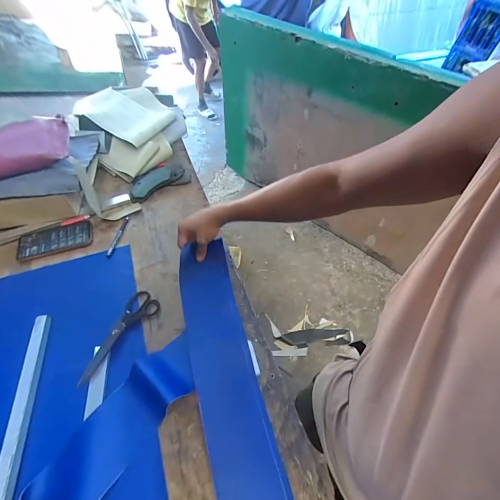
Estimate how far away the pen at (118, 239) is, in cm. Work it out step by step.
Edges: (128, 216), (107, 257)
True size across the line of sight ≈ 11.8 cm
Apparent size = √((128 − 107)² + (257 − 216)²) = 46 px
Focal length ≈ 260 px
Depth = focal length × true size ÷ apparent size = 260 × 11.8 ÷ 46 = 66.7 cm
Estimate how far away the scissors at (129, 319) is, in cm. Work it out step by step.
Edges: (78, 384), (160, 304)
True size across the line of sight ≈ 23.0 cm
Apparent size = √((160 − 78)² + (384 − 304)²) = 115 px
Depth = focal length × true size ÷ apparent size = 260 × 23.0 ÷ 115 = 52.0 cm
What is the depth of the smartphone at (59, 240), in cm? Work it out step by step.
Edges: (16, 249), (92, 230)
True size across the line of sight ≈ 19.6 cm
Apparent size = √((92 − 16)² + (249 − 230)²) = 78 px
Depth = focal length × true size ÷ apparent size = 260 × 19.6 ÷ 78 = 65.3 cm
